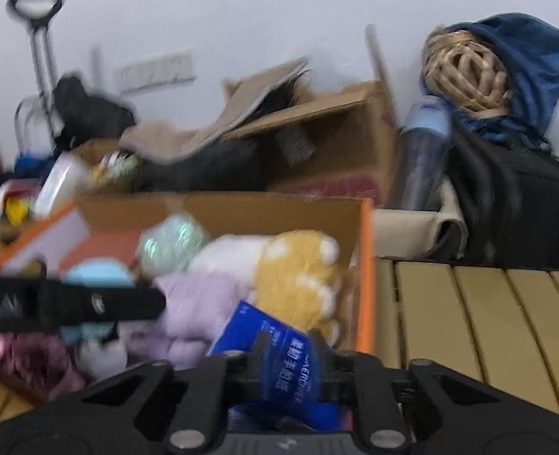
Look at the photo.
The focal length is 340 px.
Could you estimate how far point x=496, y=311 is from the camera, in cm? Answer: 23.8
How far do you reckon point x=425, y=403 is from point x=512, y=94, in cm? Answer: 68.8
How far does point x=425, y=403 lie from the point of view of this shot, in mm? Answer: 68
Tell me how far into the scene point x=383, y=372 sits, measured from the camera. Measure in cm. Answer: 8.2
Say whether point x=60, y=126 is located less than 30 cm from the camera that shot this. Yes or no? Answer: No.
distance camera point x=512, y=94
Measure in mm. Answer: 517
